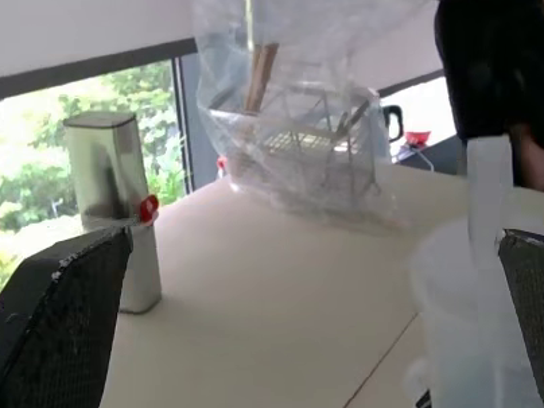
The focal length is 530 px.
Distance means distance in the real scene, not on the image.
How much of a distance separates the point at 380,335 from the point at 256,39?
341mm

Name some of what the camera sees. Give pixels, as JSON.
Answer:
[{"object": "syringe", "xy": [477, 340]}]

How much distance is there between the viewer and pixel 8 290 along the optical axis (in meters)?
0.071

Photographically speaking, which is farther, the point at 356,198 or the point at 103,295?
the point at 356,198

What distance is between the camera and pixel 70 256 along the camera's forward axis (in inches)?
3.07

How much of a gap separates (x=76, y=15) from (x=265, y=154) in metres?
0.404

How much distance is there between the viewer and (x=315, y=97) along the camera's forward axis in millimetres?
583

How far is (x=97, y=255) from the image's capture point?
0.280 ft

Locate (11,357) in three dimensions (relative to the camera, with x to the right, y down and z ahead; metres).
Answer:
(-0.030, 0.017, 0.060)

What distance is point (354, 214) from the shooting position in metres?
0.661

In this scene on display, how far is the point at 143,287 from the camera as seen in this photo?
0.504 m

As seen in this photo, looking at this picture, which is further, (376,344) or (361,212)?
(361,212)

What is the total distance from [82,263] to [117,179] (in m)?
0.390

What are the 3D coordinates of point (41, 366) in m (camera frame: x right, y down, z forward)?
(-0.028, 0.020, 0.065)

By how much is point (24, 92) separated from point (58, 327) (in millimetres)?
798

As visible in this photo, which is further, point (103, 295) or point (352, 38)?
point (352, 38)

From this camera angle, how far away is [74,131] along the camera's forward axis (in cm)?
44.6

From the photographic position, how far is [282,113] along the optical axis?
609mm
